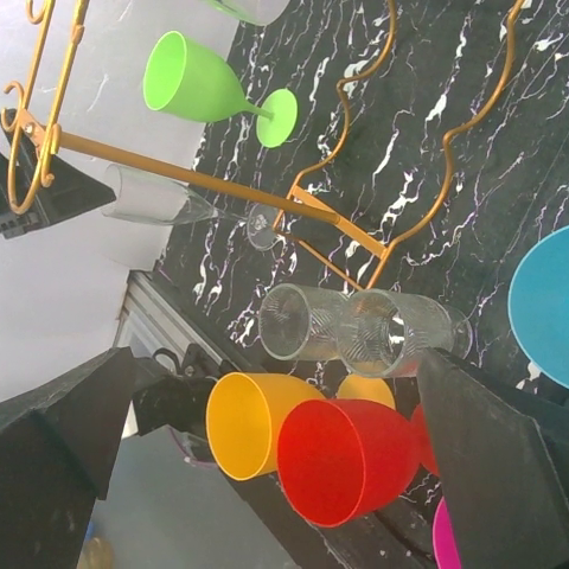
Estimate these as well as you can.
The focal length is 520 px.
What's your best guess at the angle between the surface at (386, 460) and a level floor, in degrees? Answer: 90°
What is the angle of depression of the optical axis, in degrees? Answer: 44°
